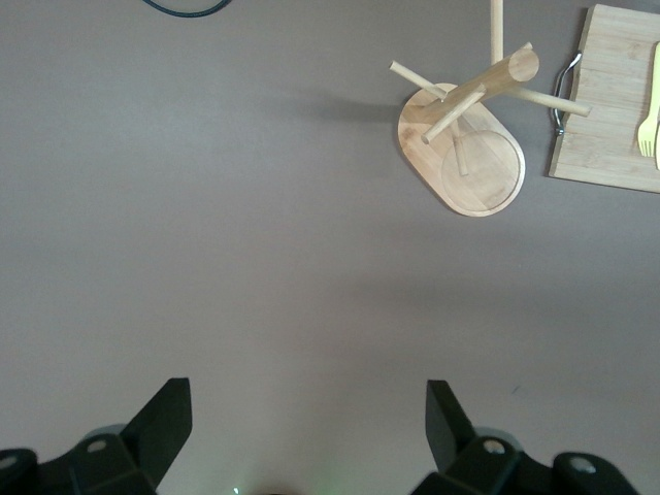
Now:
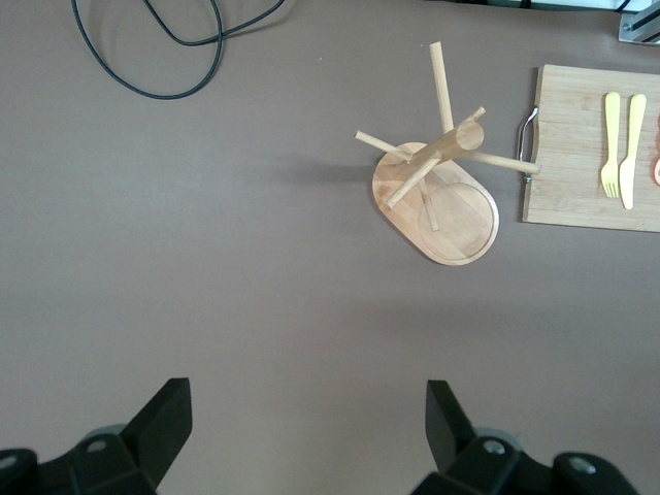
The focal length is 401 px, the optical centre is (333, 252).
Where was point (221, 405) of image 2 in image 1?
[230, 340]
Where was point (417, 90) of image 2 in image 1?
[454, 25]
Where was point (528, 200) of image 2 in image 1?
[558, 154]
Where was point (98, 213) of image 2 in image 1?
[111, 138]
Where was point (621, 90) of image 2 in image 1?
out of view
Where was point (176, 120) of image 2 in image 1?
[196, 41]
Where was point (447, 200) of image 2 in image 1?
[473, 148]
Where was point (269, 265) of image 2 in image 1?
[286, 204]
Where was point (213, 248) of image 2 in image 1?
[229, 182]
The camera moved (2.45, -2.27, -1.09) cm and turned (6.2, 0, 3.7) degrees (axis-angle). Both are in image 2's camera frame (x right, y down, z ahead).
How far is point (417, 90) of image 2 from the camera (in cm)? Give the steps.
Match in image 1: (454, 25)
Lens distortion: small
Without the rotation = (454, 25) rotated by (-6.2, 0, -3.7) degrees = (435, 72)
Disparity in x = 435 - 417 = 18 px
Pixels from centre = 435 - 333 = 102 px
Depth = (focal length * move right - pixels from centre * move ahead) / disparity = (401 * 2.45 - 102 * (-1.09)) / 18 = (982.45 - (-111.18)) / 18 = 1093.63 / 18 = 60.8 cm
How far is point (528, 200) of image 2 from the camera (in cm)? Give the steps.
Match in image 1: (558, 154)
Lens distortion: small
Without the rotation = (558, 154) rotated by (-6.2, 0, -3.7) degrees = (548, 185)
Disparity in x = 548 - 528 = 20 px
Pixels from centre = 548 - 333 = 215 px
Depth = (focal length * move right - pixels from centre * move ahead) / disparity = (401 * 2.45 - 215 * (-1.09)) / 20 = (982.45 - (-234.35)) / 20 = 1216.8 / 20 = 60.8 cm
